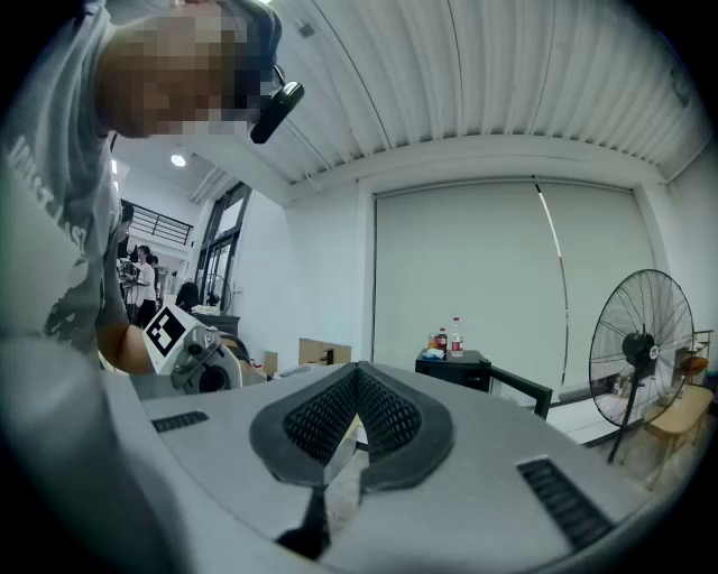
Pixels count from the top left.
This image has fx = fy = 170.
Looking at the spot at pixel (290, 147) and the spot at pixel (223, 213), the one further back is the spot at pixel (223, 213).
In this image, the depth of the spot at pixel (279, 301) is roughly 175 centimeters.
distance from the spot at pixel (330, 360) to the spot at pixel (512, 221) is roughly 194 centimeters
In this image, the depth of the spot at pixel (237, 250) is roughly 233 centimeters.
